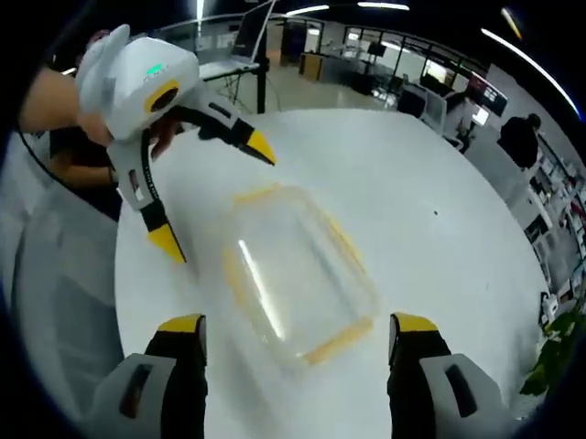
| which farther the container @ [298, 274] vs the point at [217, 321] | The container @ [298, 274]. |
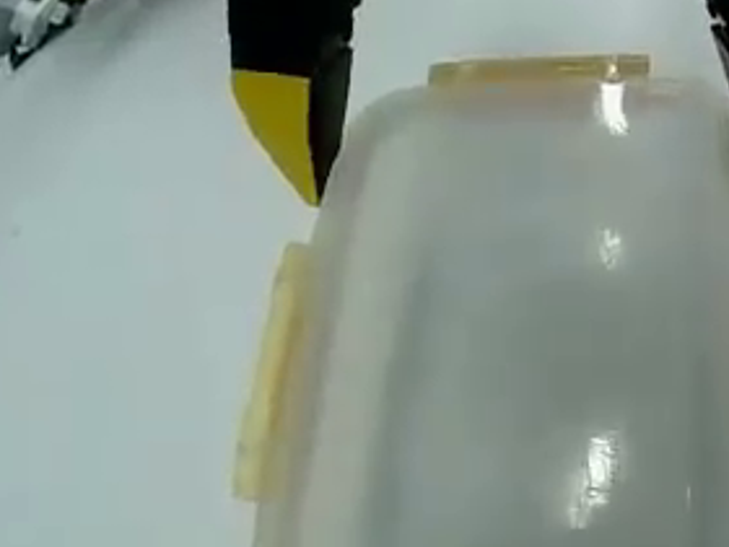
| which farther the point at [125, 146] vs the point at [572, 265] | The point at [125, 146]. |
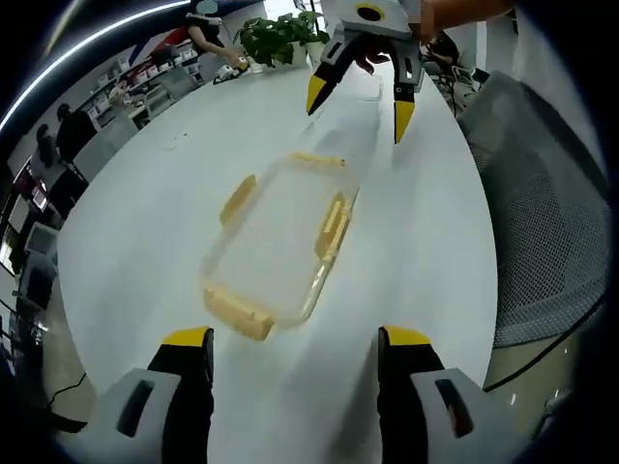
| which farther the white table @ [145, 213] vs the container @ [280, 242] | The white table. |
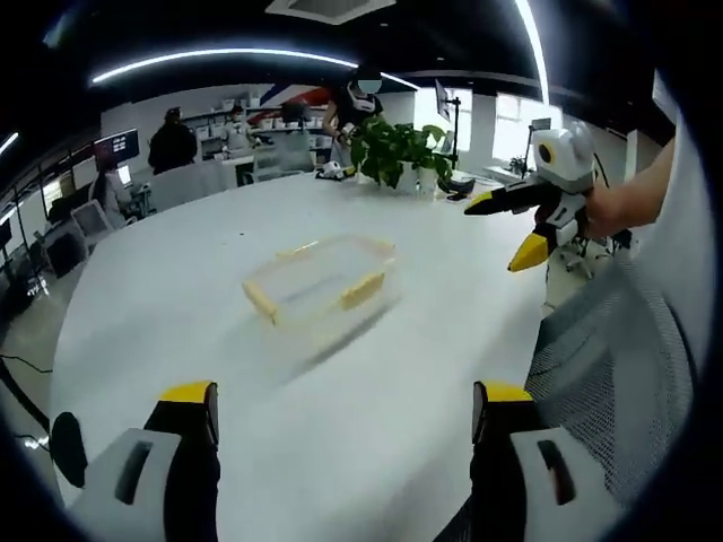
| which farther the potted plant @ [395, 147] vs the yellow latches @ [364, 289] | The potted plant. |
